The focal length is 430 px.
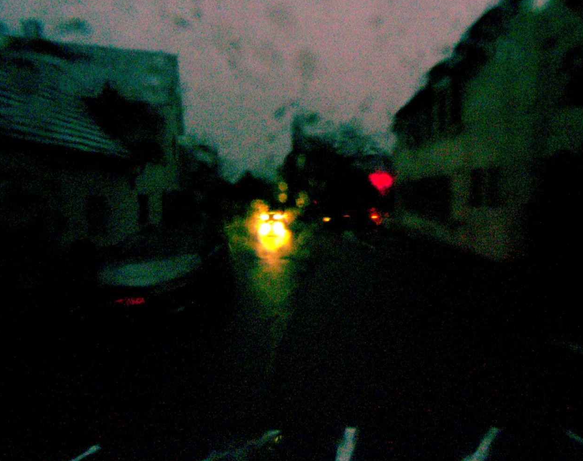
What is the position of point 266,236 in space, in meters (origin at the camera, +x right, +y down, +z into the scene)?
(-1.56, 0.45, 30.22)

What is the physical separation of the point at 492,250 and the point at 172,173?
17127mm

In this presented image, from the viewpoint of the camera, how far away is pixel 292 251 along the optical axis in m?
18.7

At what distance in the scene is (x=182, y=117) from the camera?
2642cm

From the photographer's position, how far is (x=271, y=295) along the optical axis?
9.19 m

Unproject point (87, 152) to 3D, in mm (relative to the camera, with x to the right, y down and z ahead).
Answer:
(-5769, -2259, 13137)

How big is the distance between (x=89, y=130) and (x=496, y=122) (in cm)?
1251

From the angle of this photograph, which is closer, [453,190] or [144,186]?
[453,190]

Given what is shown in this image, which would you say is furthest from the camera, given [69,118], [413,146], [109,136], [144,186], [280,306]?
[413,146]

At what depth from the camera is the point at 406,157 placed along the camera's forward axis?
22112 mm

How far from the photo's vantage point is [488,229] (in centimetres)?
1041

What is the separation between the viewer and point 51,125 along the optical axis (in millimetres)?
12629

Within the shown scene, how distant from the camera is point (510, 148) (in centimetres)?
901

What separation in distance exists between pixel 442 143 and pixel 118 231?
11.7 m

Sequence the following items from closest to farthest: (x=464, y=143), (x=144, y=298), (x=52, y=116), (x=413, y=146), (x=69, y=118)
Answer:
(x=144, y=298) → (x=464, y=143) → (x=52, y=116) → (x=69, y=118) → (x=413, y=146)

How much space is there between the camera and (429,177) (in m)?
16.9

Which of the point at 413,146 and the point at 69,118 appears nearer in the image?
the point at 69,118

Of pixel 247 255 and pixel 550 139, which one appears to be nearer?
pixel 550 139

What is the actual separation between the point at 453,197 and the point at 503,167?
165 inches

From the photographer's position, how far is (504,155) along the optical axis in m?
9.30

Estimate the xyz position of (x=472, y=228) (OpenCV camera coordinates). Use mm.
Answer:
(5233, -35, 11644)

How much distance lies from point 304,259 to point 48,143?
8244mm

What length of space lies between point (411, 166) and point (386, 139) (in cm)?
304
